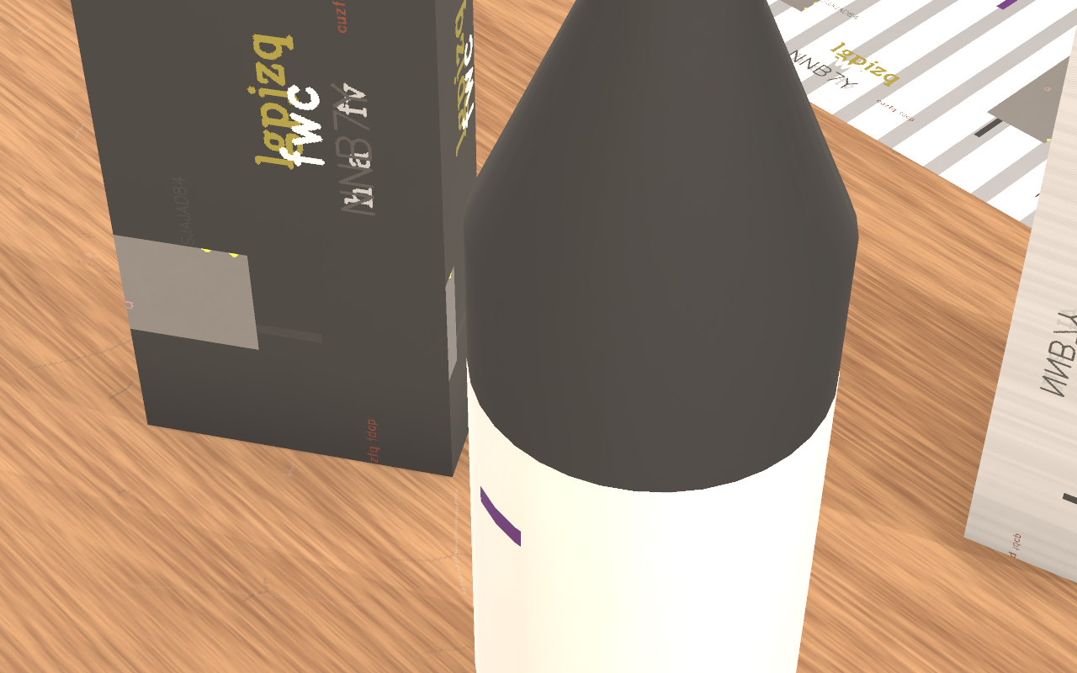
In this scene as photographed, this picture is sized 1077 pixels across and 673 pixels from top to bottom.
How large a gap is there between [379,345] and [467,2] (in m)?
0.103

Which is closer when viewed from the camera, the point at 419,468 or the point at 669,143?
the point at 669,143

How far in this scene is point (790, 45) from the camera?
6.119 feet

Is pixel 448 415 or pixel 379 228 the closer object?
pixel 379 228

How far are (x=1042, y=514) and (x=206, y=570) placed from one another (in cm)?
23.2

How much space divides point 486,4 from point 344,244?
0.256m

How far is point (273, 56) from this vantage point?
1.658 feet

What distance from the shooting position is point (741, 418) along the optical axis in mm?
380

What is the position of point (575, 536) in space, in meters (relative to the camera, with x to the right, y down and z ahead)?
(0.007, 0.040, 0.404)

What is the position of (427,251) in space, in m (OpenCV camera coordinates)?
(-0.029, -0.022, 0.538)

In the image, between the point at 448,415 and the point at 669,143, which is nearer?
the point at 669,143

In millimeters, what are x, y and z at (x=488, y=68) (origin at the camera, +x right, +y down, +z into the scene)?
(-18, -98, 746)

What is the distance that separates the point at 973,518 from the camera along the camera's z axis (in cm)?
57.3

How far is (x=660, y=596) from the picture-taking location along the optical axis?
41.1 centimetres

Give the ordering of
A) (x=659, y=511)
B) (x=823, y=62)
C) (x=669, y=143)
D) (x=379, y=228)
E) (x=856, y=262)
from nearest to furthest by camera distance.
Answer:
(x=669, y=143) → (x=659, y=511) → (x=379, y=228) → (x=856, y=262) → (x=823, y=62)

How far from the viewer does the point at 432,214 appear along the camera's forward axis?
1.735 ft

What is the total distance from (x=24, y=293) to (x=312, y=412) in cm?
12.4

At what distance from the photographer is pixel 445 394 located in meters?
0.573

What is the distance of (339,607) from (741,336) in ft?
0.747

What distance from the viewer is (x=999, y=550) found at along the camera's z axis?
57.6cm

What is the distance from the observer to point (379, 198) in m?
0.529

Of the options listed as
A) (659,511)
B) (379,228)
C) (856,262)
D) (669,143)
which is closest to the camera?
(669,143)

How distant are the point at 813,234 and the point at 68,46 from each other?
45.3cm
